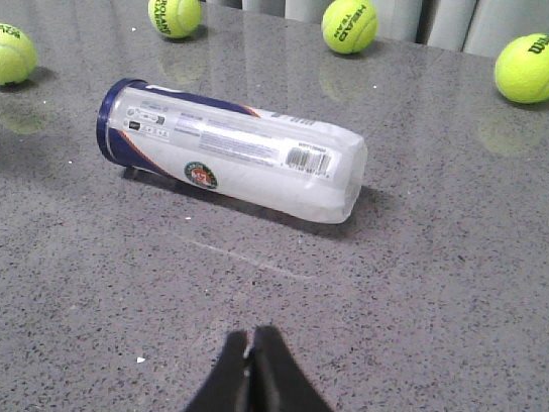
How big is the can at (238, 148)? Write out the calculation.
True span ≈ 22.1 cm
Opposite edges: (100, 108), (361, 185)
Span in pixels = √((361 − 100)² + (185 − 108)²) = 272 px
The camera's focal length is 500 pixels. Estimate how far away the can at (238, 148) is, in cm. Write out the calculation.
Distance from the camera = focal length × true span / span in pixels = 500 × 22.1 / 272 = 40.6 cm
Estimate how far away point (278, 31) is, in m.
0.682
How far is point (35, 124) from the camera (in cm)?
52.0
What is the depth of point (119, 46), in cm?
66.0
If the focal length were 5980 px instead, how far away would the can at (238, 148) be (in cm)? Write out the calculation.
Distance from the camera = focal length × true span / span in pixels = 5980 × 22.1 / 272 = 485.9 cm
